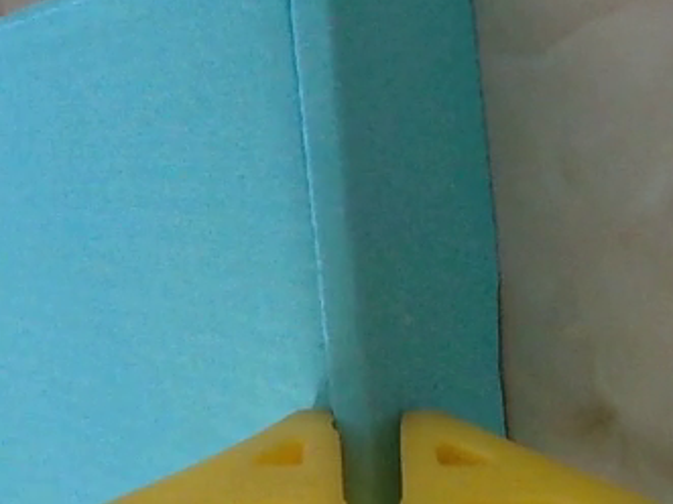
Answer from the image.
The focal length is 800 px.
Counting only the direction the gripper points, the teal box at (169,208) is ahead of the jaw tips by 3.1 centimeters.
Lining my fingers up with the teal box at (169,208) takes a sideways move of 2.9 centimeters to the left.
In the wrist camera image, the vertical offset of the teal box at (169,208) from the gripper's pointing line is 1.6 centimeters up.
